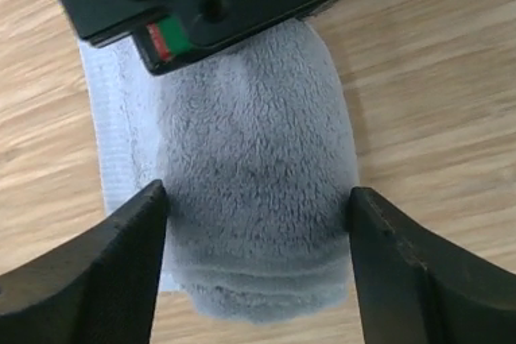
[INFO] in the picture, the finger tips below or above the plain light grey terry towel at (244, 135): below
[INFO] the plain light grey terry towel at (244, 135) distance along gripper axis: 11 millimetres
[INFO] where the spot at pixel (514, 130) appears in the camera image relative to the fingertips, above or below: above
